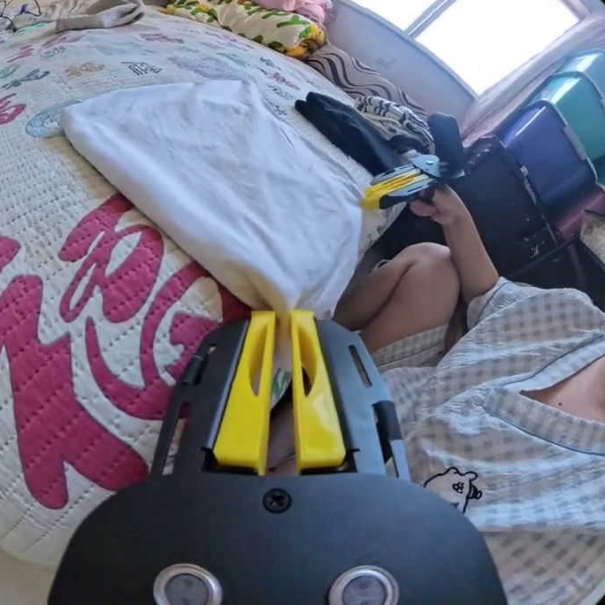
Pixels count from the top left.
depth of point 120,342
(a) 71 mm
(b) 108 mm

(b) 108 mm

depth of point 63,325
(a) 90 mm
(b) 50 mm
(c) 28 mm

(a) 90 mm

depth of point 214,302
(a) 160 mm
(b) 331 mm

(a) 160 mm

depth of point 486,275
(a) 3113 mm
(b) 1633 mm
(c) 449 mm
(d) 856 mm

(c) 449 mm

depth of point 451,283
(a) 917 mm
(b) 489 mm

(b) 489 mm

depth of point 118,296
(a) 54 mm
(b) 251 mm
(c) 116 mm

(c) 116 mm

